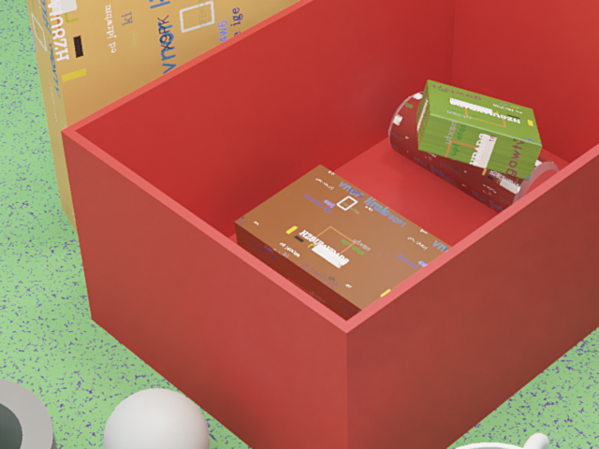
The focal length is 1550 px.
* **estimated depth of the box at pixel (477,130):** 108.2 cm
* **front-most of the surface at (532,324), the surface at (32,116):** The surface at (532,324)
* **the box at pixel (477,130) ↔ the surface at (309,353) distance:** 26.6 cm
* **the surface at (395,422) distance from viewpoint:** 93.7 cm
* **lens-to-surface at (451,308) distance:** 91.9 cm
